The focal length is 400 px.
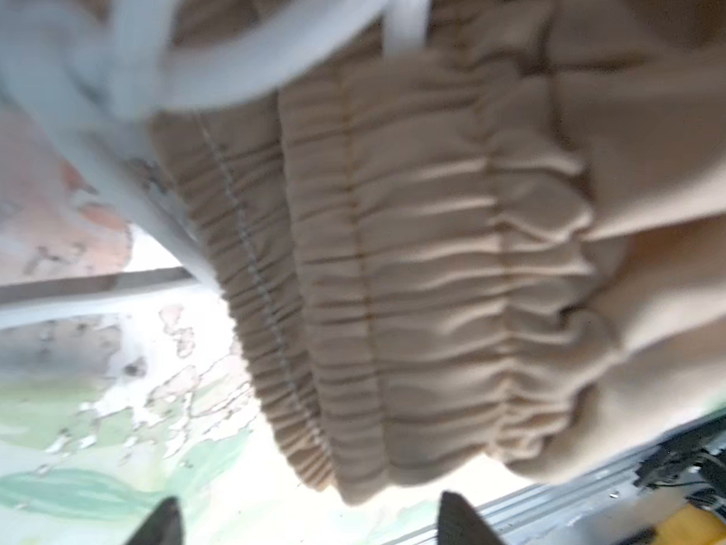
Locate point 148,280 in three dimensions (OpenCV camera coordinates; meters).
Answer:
(-0.049, 0.002, 0.084)

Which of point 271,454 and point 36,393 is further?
point 271,454

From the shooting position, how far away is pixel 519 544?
0.421 metres

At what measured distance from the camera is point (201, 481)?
13.8 centimetres

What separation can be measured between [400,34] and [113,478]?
13.8 centimetres

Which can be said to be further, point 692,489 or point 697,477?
point 692,489

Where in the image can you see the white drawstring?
(223, 50)

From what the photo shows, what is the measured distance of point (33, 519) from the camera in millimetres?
109

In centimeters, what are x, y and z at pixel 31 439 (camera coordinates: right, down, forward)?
(-8.8, 4.1, 9.3)

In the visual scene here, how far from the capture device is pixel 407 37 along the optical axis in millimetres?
53

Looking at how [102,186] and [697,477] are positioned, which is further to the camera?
[697,477]

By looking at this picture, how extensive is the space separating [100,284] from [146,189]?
0.078 ft

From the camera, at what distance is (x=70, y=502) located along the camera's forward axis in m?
0.113

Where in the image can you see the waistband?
(401, 264)

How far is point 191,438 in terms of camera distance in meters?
0.122

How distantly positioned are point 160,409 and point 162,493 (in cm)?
4.4

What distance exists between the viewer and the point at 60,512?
0.113 metres

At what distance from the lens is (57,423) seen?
0.094 m

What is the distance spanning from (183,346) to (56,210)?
0.146ft
